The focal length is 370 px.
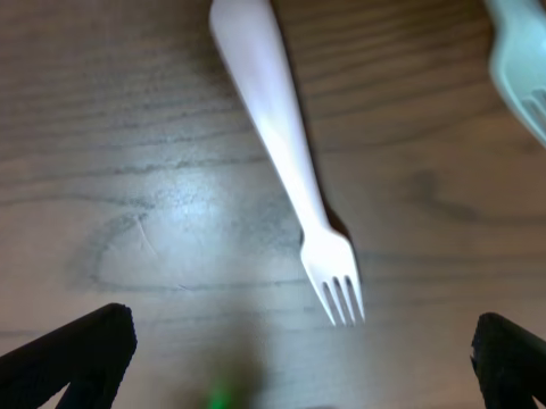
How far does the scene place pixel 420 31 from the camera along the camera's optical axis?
13.7 centimetres

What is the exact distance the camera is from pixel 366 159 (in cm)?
16.2

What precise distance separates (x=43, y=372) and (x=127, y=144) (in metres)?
0.107

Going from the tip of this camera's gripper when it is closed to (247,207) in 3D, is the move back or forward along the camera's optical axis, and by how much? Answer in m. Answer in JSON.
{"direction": "forward", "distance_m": 0.079}

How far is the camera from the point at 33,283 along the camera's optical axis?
19.5cm

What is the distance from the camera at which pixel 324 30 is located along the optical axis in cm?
13.8

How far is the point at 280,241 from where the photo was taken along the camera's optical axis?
0.183 m

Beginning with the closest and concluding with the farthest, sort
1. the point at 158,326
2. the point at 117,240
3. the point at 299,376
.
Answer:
1. the point at 117,240
2. the point at 158,326
3. the point at 299,376

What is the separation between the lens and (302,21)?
13.6 centimetres

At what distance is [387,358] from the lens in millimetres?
223

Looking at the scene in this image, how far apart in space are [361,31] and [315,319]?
14.9cm

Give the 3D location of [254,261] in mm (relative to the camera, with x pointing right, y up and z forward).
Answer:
(-9, -29, 188)

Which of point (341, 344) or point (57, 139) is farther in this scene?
point (341, 344)

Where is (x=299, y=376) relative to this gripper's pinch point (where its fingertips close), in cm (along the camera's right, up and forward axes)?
(1.0, -7.3, 13.5)

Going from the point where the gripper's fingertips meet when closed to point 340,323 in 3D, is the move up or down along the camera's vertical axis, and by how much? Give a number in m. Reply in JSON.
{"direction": "down", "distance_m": 0.033}

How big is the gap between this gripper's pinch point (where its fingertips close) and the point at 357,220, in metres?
0.093

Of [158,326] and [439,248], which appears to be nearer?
[439,248]

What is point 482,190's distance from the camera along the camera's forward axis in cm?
16.8

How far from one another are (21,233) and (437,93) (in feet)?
0.650

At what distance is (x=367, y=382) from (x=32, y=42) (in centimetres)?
24.7

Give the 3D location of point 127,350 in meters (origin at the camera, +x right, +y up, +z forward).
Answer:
(-0.038, -0.039, 0.101)

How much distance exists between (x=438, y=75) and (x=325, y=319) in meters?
0.138

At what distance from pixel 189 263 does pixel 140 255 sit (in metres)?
0.024

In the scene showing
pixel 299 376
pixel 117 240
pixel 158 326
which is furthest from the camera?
pixel 299 376

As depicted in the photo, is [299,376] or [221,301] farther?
[299,376]

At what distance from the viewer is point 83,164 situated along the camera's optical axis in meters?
0.164

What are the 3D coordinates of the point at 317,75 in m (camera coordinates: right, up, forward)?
(0.018, 0.051, 0.145)
